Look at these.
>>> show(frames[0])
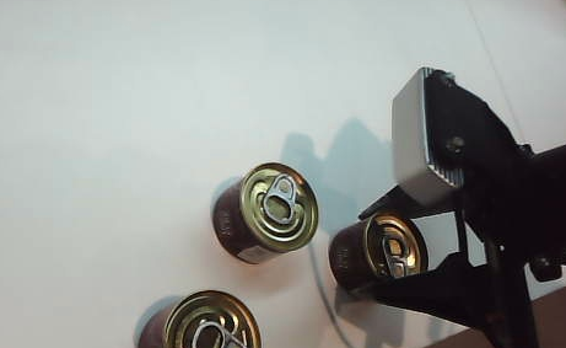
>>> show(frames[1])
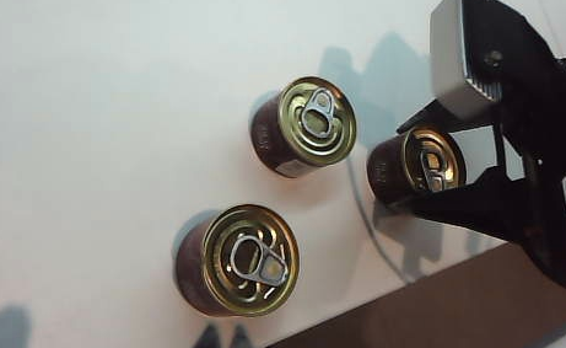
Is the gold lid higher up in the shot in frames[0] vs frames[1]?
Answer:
No
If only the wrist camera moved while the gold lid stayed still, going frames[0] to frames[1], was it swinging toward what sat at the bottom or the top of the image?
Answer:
The bottom
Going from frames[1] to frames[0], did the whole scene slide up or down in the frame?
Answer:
Down
